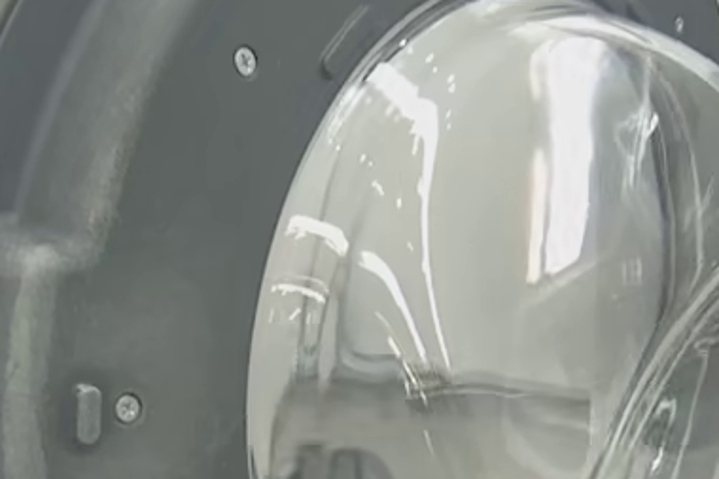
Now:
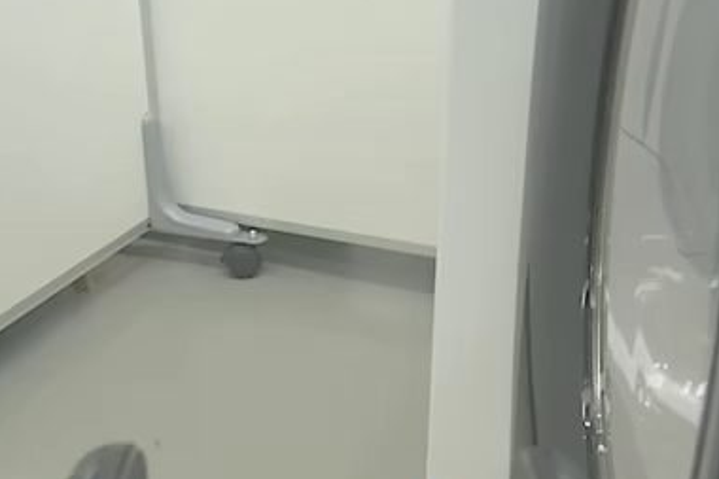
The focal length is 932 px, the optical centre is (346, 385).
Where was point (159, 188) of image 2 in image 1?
hidden
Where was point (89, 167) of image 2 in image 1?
hidden
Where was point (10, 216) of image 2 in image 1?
hidden
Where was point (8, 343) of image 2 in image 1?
out of view
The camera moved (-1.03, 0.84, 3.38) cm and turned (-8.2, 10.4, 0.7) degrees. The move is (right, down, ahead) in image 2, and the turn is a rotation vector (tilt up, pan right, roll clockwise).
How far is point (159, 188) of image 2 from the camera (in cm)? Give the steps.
Match in image 1: hidden, so can't triangulate
Depth by eye ≈ 140.1 cm
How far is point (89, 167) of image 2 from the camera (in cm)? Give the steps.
Match in image 1: hidden, so can't triangulate
Depth by eye ≈ 125.1 cm
